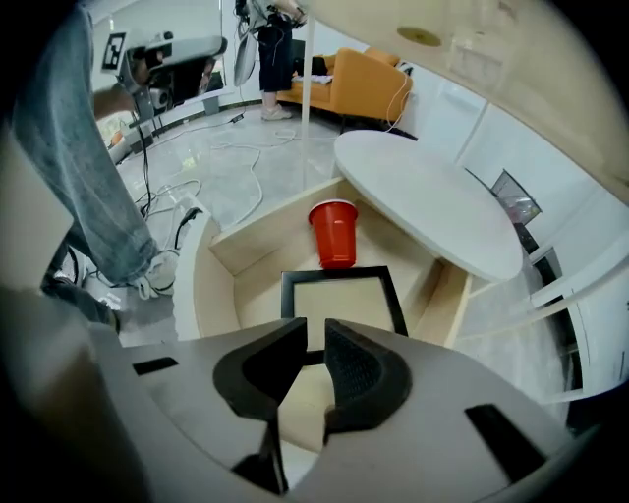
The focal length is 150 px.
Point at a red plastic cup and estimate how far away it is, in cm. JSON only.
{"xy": [332, 217], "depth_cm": 19.4}
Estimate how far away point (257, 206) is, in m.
0.415
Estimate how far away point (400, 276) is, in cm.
21.8
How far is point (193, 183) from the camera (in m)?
0.480
